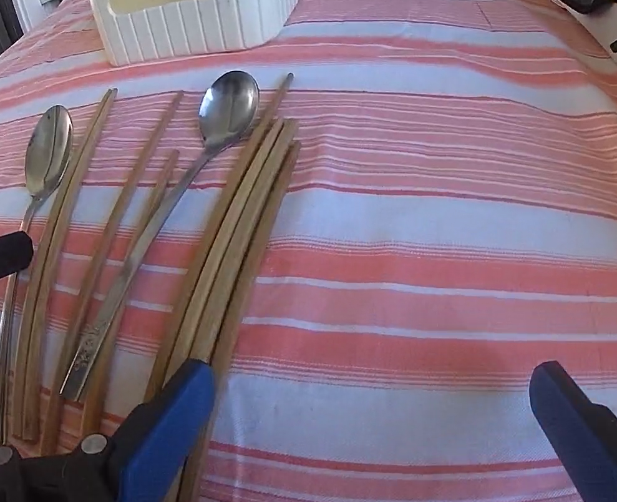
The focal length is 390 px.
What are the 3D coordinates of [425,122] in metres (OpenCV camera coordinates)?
(0.059, -0.068, 0.186)

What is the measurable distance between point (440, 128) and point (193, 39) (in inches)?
7.70

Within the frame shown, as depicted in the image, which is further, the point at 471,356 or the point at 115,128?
the point at 115,128

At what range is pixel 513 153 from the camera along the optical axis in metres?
0.167

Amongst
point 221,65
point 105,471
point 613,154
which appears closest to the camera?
point 105,471

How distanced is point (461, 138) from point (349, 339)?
11.8cm

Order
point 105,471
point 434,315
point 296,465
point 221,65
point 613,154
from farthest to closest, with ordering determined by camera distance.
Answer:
point 221,65 > point 613,154 > point 434,315 > point 296,465 > point 105,471

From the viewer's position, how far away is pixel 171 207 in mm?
168

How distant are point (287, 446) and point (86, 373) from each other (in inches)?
3.23

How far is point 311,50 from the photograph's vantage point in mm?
242

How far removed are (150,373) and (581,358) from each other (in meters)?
0.154

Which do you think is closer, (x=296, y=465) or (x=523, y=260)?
(x=296, y=465)

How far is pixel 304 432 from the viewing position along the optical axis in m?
0.109

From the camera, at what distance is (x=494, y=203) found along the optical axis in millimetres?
151

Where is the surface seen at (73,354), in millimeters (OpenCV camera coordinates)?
(-96, 40, 130)

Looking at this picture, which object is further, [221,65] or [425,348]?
[221,65]

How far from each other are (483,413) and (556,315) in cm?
4.8

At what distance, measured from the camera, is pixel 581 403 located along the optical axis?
0.073m

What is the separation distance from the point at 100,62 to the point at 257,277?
291mm

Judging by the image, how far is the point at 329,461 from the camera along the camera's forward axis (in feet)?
0.339

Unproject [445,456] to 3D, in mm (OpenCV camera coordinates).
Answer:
(39, 63, 99)

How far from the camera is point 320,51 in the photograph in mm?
239

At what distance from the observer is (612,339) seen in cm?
10.8
